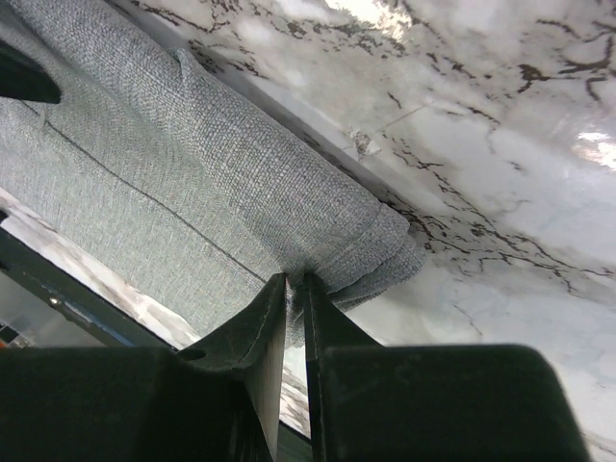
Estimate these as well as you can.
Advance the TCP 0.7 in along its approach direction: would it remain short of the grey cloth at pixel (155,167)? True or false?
true

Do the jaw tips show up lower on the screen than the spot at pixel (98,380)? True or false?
False.

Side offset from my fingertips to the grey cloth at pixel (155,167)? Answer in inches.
2.2 in left to line up with the grey cloth at pixel (155,167).

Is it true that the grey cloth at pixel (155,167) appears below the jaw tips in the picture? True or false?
False.

